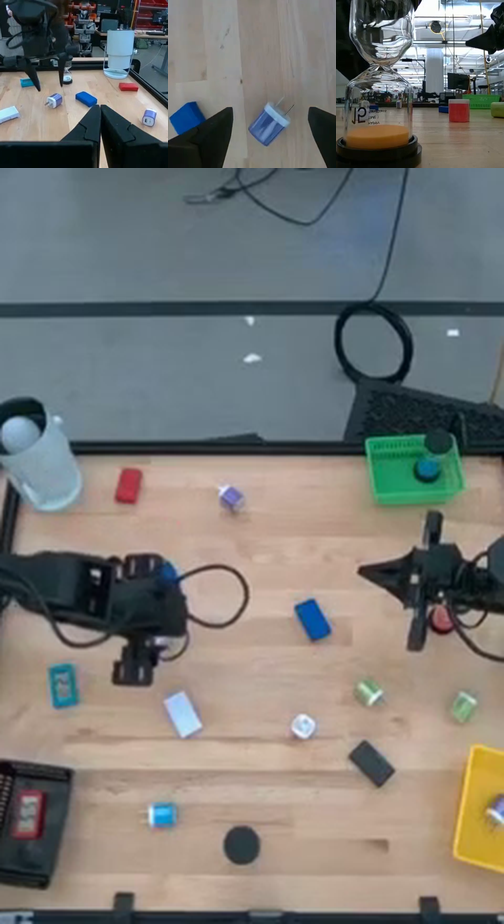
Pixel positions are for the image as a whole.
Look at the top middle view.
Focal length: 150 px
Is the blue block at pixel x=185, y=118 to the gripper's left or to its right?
Left.
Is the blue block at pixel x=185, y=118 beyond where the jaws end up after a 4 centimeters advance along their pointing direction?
Yes.
